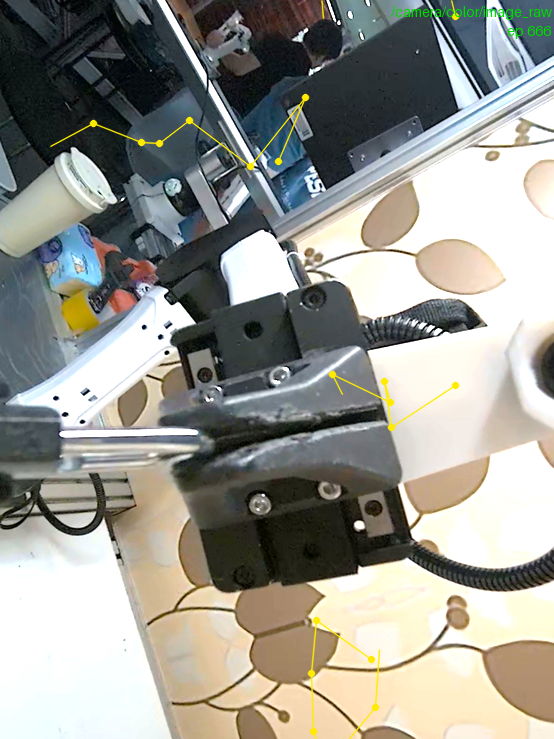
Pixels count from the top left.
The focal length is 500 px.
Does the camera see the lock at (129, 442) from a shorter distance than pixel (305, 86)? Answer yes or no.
yes

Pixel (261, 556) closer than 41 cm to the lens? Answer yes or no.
yes

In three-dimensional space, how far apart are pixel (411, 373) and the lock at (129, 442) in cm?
about 9.6 cm

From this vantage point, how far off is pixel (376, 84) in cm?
about 84.2 cm

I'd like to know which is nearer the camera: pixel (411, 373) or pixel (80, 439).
pixel (80, 439)

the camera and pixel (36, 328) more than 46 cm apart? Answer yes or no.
yes

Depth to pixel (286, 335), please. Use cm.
about 18.4 cm

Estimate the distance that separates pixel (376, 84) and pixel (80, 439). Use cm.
about 88.6 cm

